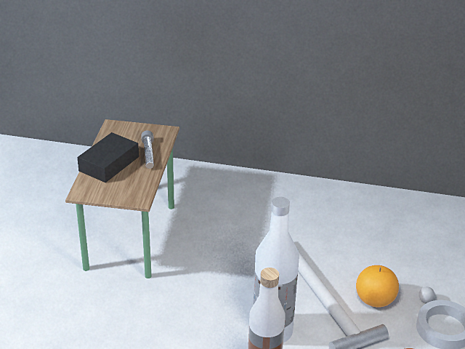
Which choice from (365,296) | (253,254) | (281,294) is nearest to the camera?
(281,294)

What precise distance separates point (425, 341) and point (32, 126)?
1.052 metres

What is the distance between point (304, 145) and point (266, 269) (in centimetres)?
59.9

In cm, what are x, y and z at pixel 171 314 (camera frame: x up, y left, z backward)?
(-26.4, 11.6, -165.7)

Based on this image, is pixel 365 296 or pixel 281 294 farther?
pixel 365 296

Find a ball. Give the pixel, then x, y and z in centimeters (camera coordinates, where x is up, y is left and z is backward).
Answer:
[426, 294], at (-23.0, -37.2, -167.7)

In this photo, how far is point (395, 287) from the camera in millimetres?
1649

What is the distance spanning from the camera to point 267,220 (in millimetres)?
1886

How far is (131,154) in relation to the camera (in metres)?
1.704

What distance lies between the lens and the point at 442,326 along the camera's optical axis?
164.5cm

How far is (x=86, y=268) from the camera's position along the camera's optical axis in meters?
1.745

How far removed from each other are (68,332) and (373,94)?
796mm

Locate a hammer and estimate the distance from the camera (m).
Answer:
(340, 314), 1.632 m

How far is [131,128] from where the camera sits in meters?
1.812

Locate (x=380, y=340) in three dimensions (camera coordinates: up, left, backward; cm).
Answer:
(-30.6, -27.2, -161.4)

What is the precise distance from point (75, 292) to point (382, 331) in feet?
1.930

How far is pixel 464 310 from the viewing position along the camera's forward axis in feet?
5.401

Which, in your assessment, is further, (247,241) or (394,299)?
(247,241)

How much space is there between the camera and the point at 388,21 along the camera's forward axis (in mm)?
1755
